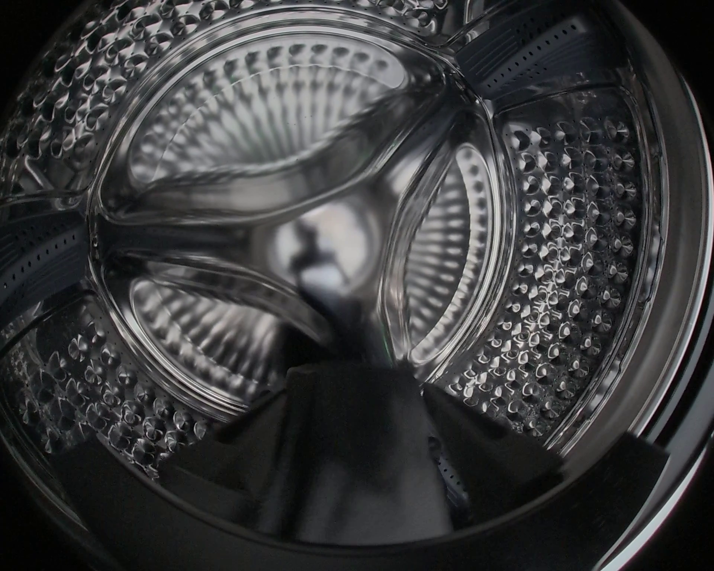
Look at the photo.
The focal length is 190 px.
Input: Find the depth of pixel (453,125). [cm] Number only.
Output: 15.7
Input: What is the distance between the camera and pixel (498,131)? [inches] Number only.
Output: 6.4
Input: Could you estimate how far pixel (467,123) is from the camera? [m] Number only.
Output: 0.162
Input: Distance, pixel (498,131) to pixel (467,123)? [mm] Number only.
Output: 47
